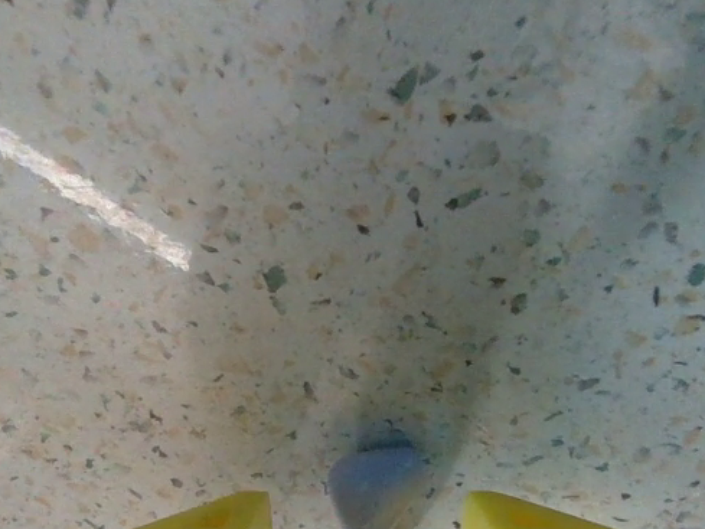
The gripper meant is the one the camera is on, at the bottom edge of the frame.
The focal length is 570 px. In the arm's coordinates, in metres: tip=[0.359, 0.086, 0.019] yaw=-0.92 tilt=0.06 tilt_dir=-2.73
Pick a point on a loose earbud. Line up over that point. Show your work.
Loose earbud: pixel (377, 508)
Where the gripper would land: (363, 515)
Error right in the image ≈ 0.002 m
Error up in the image ≈ 0.002 m
Image right, in the arm's axes = (cos(yaw), sin(yaw)) = (cos(-0.92), sin(-0.92)) = (0.606, -0.796)
Image up, in the arm's axes = (-sin(yaw), cos(yaw)) = (0.796, 0.606)
Move = error right × image right + error up × image up = 0.002 × (0.606, -0.796) + 0.002 × (0.796, 0.606) = (0.003, 0.000) m
Target = tip + move = (0.359, 0.086) + (0.003, 0.000) = (0.362, 0.086) m
Distance to move = √(0.003² + 0.000²) = 0.003 m
Already lined up (within 0.02 m)? 0.003 < 0.02, so yes
